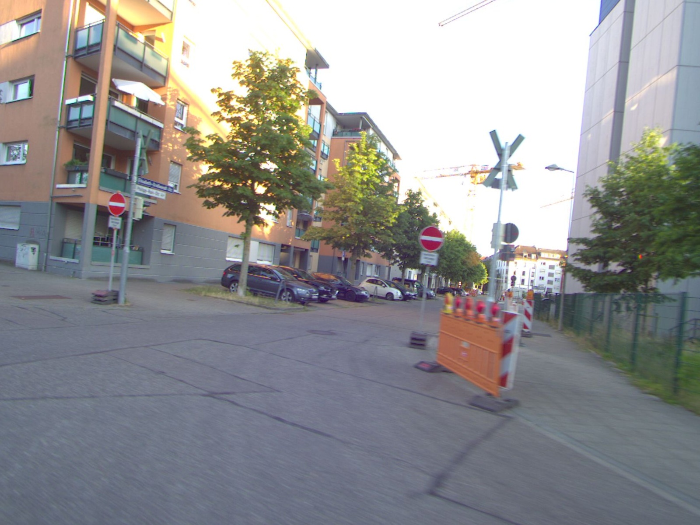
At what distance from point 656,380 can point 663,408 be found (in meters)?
1.76

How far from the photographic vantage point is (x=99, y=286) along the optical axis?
50.6ft

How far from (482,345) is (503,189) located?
3.97 m

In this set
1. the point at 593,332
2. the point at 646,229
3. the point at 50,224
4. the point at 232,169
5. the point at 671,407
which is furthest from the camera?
the point at 50,224

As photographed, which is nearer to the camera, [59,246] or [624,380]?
[624,380]

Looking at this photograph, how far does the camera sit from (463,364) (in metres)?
7.00

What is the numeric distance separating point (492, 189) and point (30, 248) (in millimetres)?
18372

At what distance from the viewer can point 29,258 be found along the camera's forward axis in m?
18.0

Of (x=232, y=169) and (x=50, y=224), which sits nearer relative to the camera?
(x=232, y=169)

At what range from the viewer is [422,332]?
47.0 ft

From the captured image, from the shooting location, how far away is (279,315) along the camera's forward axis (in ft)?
47.5

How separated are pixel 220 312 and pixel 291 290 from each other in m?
5.05

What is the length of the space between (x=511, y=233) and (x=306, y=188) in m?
8.53

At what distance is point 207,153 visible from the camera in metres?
15.6

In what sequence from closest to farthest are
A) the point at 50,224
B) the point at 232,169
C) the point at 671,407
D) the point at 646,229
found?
the point at 671,407, the point at 232,169, the point at 646,229, the point at 50,224

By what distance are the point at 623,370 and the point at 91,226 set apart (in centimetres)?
1783

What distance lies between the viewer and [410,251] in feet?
133

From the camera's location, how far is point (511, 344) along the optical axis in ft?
19.5

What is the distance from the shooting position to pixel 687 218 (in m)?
12.0

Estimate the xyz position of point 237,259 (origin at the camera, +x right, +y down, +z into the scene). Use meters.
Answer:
(-6.66, -0.18, 25.81)

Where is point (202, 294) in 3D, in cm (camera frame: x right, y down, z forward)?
(-565, 120, 1669)

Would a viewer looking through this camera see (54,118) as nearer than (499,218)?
No

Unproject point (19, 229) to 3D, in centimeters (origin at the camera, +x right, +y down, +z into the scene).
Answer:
(-1482, -140, 1971)
